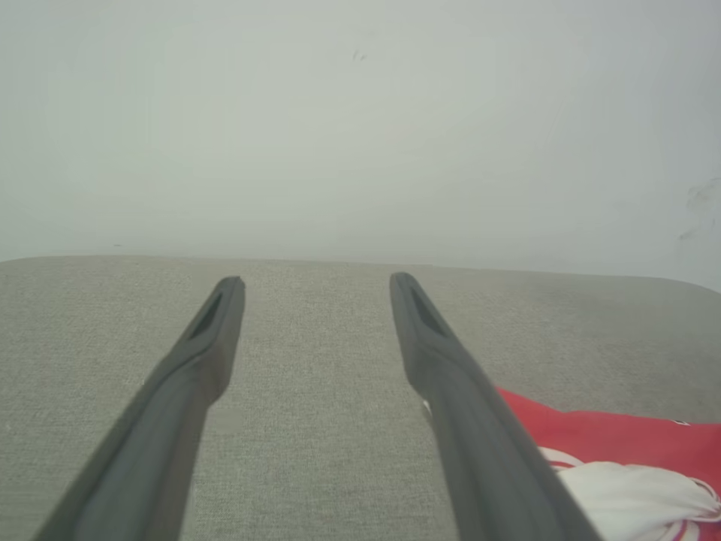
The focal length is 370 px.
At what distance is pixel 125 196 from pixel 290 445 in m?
0.519

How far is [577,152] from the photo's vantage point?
65.6 cm

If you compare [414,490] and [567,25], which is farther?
[567,25]

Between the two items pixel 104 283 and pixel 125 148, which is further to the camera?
pixel 125 148

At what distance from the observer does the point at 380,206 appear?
63.7 centimetres

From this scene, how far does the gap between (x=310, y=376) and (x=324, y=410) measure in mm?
35

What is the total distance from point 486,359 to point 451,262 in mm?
382

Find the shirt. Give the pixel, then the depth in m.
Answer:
(644,450), 0.279 m

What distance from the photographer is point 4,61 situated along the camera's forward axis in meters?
0.447

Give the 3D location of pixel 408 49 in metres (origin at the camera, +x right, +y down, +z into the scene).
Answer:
(0.070, -0.322, 0.530)

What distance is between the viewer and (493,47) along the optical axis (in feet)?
1.801

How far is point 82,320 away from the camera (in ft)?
1.063

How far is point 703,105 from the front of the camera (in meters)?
0.653

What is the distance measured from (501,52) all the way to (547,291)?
36.1 centimetres

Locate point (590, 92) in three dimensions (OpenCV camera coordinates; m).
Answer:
(0.375, -0.292, 0.607)

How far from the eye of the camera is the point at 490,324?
1.328ft

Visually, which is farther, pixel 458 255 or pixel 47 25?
pixel 458 255

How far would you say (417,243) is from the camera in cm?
68.2
